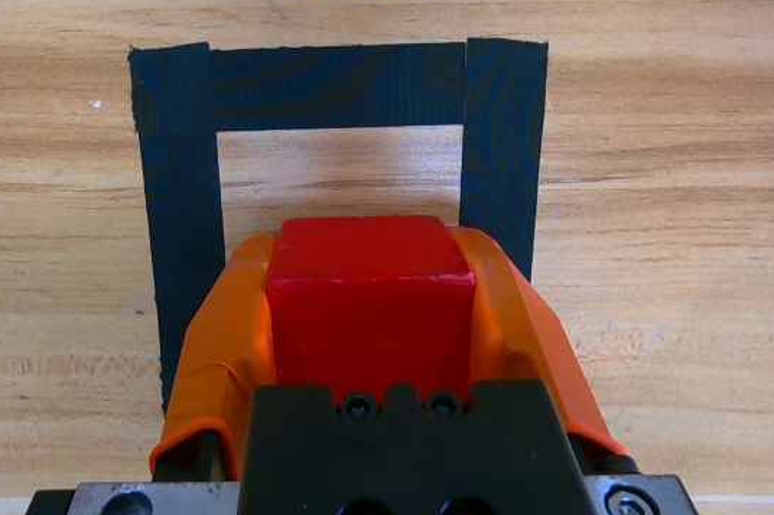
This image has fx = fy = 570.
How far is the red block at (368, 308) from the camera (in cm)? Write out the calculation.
True span ≈ 3.9 cm
Edges: (271, 311), (471, 306)
Span in pixels = sqrt((471 - 271)^2 + (311 - 306)^2) = 200 px
Distance = focal length * true span / span in pixels = 570 * 3.9 / 200 = 11.1 cm
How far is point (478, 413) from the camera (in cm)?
7.0
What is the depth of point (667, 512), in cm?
6.8
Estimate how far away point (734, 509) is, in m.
0.168
